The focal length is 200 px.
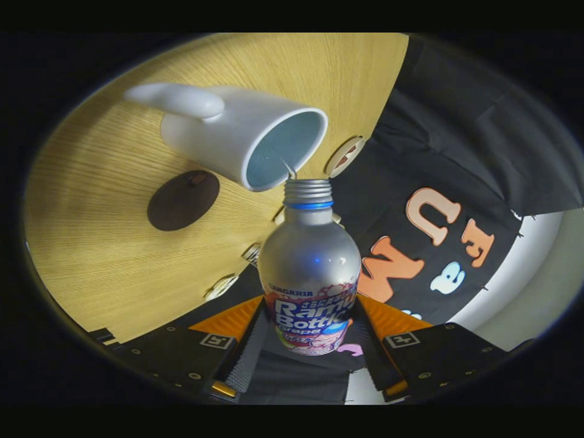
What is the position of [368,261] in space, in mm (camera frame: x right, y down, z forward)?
(327, 212, 780)

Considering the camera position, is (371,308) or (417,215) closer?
(371,308)

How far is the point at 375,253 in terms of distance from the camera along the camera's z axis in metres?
0.773

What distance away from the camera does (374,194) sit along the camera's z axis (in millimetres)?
781

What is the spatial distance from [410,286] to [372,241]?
1.080 ft

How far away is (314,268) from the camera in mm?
100

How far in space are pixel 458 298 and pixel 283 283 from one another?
119.0 centimetres

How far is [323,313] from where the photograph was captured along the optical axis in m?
0.108

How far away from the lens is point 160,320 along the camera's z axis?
353mm

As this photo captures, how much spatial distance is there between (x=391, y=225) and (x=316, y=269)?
0.784 metres

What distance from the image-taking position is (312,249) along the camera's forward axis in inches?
4.03

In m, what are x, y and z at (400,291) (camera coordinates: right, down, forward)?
(0.495, 0.382, 0.743)

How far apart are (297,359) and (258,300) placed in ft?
2.985

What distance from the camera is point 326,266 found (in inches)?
3.94

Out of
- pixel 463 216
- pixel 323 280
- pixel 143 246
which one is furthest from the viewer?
pixel 463 216

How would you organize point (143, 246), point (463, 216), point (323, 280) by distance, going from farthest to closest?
point (463, 216) → point (143, 246) → point (323, 280)

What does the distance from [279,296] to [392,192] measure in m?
0.816

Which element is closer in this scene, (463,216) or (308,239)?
(308,239)

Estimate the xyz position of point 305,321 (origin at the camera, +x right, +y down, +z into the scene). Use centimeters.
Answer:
(0.8, 7.6, 11.1)

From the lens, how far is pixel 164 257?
25.5 centimetres

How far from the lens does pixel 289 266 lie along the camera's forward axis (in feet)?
0.336

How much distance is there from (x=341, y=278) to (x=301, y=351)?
3.78 inches

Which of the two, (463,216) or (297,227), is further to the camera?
(463,216)
